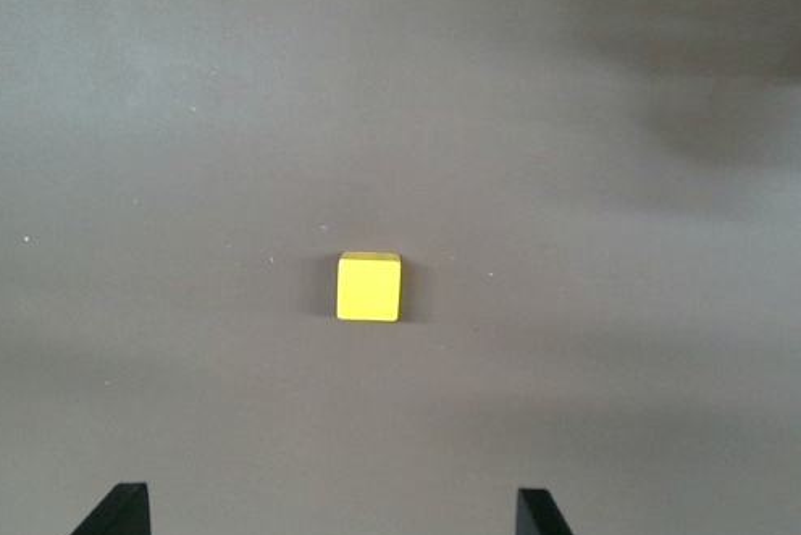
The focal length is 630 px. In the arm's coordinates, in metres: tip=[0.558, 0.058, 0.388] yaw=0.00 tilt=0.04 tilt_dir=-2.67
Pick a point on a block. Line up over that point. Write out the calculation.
Block: at (369, 288)
Going straight down, the gripper lands at: (378, 293)
Offset right in the image ~ -0.008 m
Offset up in the image ~ 0.004 m
Image right, in the arm's axes = (cos(yaw), sin(yaw)) = (cos(0.00), sin(0.00)) = (1.000, 0.000)
Image up, in the arm's axes = (-sin(yaw), cos(yaw)) = (0.000, 1.000)
Move = offset right * image right + offset up * image up = -0.008 * (1.000, 0.000) + 0.004 * (0.000, 1.000) = (-0.008, 0.004) m
Target = tip + move = (0.558, 0.058) + (-0.008, 0.004) = (0.550, 0.062) m
Distance to move = sqrt((-0.008)**2 + 0.004**2) = 0.009 m
Already lined up (within 0.02 m)? 0.009 < 0.02, so yes
